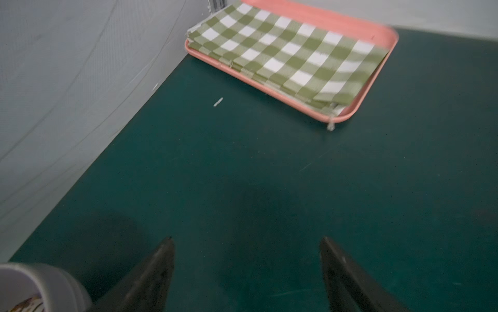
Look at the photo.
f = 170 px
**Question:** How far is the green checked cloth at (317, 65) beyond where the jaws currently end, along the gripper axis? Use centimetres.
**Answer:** It's 21.2 cm.

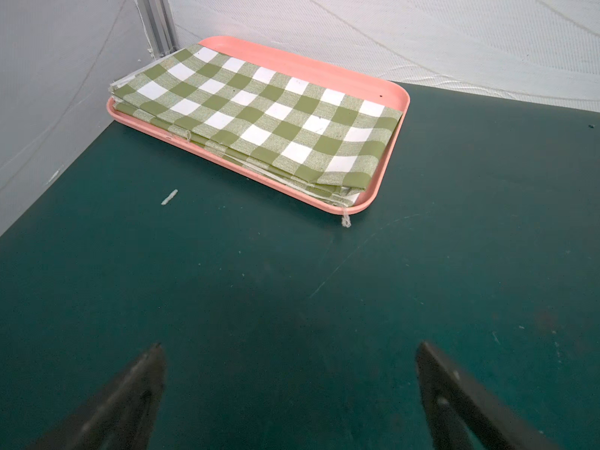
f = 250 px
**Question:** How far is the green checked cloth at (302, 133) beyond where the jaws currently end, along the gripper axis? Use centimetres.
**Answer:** It's 20.5 cm.

